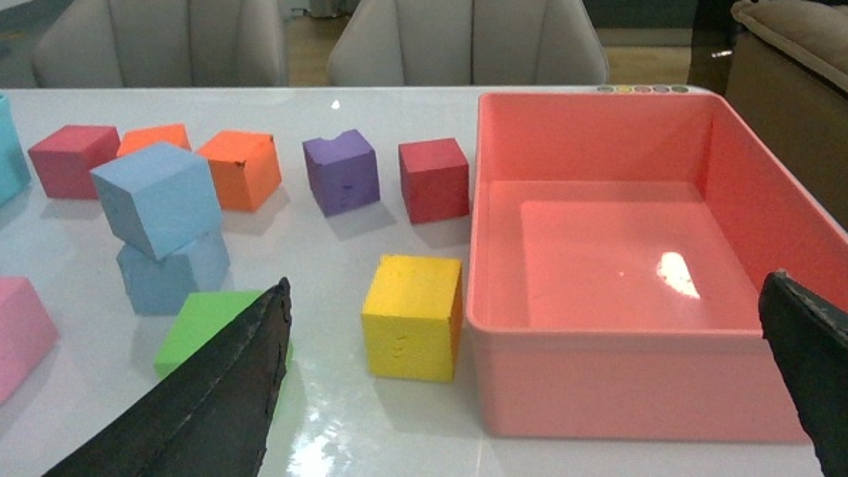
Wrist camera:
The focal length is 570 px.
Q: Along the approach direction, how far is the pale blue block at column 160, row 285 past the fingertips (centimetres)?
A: 26.1
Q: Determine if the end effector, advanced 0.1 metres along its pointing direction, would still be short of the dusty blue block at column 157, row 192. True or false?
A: true
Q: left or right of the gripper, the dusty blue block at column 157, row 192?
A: left
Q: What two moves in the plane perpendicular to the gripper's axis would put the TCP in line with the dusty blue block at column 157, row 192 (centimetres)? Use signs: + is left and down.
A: 22.5, 15.2
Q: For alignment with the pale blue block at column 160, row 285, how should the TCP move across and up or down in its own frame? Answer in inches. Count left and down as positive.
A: 9.6, 9.3
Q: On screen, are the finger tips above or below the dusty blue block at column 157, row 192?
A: below
